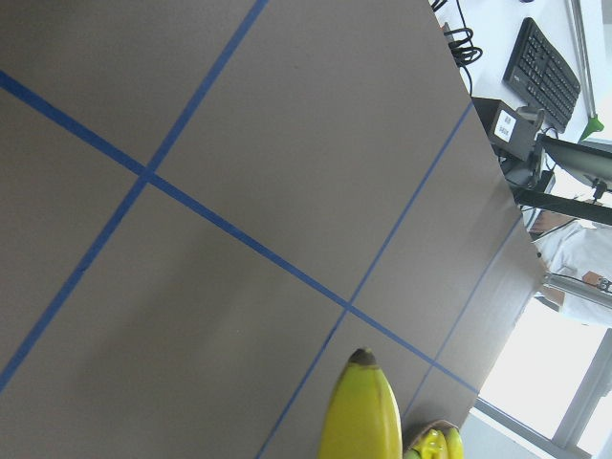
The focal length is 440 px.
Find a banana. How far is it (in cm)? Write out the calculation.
Location: (360, 399)
Opposite edges: (329, 403), (396, 403)
Size in the image = 396 - 329 = 67 px
Actual size ~ 2.9 cm
Depth = focal length * actual size / size in the image = 440 * 2.9 / 67 = 19.0 cm
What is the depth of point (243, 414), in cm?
60.5
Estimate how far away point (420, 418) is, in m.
1.021
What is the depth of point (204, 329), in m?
0.513
